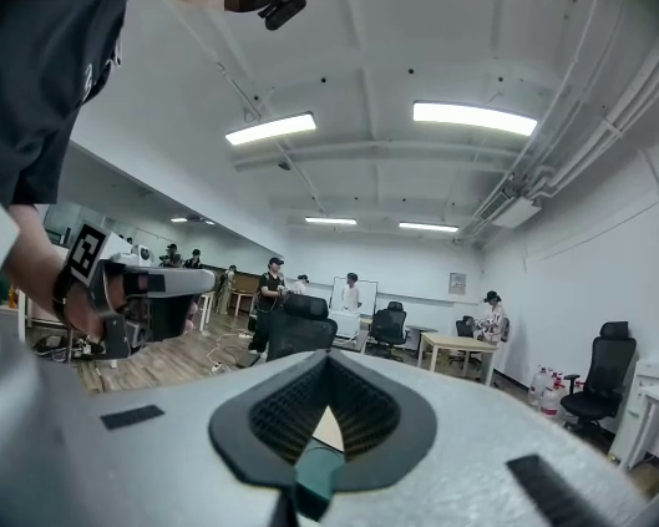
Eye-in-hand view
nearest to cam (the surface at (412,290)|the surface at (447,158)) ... the surface at (447,158)
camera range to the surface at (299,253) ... 5.9 meters
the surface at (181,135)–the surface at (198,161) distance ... 0.5 meters
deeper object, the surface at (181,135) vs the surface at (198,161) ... the surface at (198,161)
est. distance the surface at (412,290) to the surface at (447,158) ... 3.4 meters
